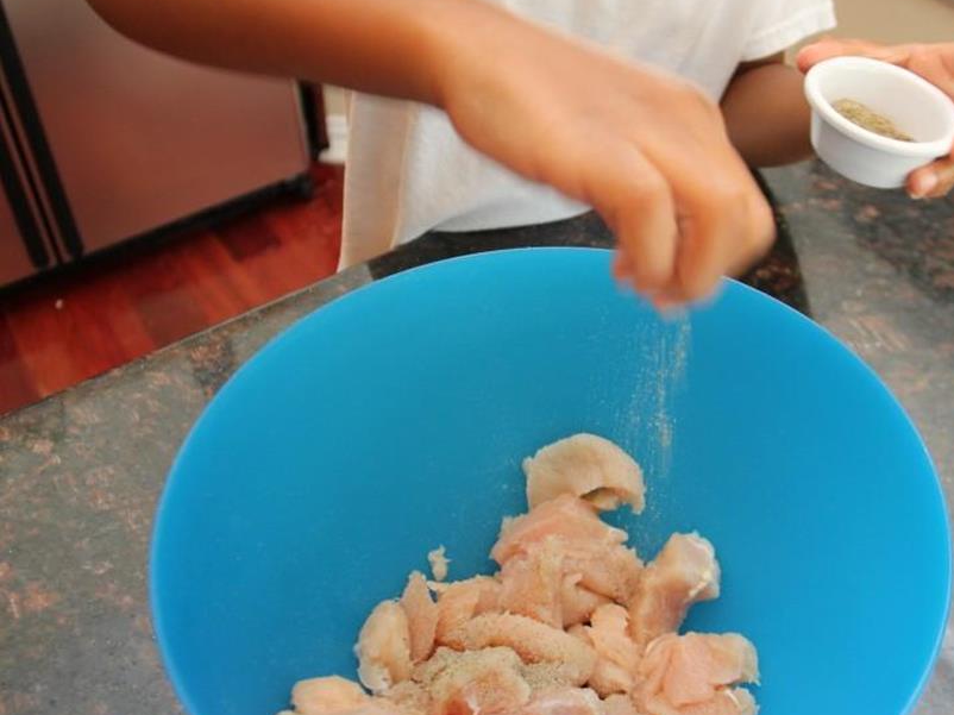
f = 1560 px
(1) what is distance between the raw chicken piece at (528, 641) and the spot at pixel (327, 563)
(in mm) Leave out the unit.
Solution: 74
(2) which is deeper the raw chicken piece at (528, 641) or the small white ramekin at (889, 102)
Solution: small white ramekin
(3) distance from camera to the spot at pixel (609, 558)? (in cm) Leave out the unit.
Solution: 55.9
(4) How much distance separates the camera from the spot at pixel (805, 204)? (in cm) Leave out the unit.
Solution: 73.2
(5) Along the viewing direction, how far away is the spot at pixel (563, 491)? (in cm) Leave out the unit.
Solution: 57.5
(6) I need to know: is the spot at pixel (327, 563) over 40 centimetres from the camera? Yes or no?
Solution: Yes.
